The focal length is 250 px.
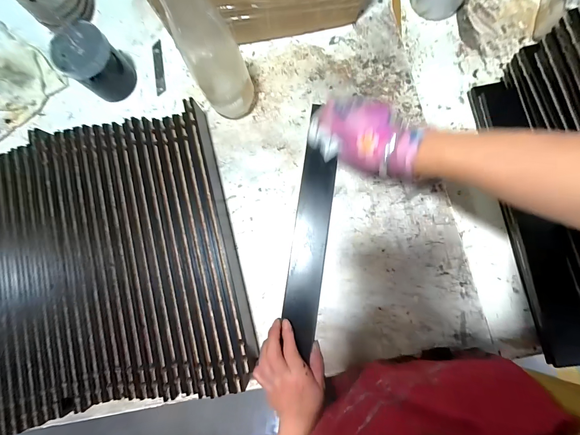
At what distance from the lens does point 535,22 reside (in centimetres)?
42.5

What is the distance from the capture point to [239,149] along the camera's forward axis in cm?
41.1

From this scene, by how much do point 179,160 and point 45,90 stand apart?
317 millimetres

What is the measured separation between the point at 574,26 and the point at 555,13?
96 mm

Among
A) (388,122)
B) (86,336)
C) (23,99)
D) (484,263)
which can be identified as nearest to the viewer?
(388,122)

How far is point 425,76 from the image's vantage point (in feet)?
1.397

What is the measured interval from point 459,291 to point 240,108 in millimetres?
428

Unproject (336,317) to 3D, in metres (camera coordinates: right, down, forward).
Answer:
(0.069, 0.149, 0.371)

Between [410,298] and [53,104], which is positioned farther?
[53,104]

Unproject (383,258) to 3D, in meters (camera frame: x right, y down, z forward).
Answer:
(0.141, 0.062, 0.375)

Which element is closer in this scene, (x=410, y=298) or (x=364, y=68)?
(x=410, y=298)

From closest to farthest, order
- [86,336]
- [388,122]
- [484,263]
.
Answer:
[388,122]
[86,336]
[484,263]

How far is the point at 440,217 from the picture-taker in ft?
1.236

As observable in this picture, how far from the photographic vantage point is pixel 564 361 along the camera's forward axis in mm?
331

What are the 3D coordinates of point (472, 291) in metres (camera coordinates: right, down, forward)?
(0.265, 0.107, 0.360)

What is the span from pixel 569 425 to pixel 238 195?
38.6 cm

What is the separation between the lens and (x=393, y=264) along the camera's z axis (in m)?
0.374

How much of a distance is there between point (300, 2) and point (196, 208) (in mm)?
346

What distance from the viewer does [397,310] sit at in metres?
0.367

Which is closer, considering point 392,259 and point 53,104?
point 392,259

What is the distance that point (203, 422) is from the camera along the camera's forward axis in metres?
1.304

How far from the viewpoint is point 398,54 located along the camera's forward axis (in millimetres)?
414

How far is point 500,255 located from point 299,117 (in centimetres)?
38.1
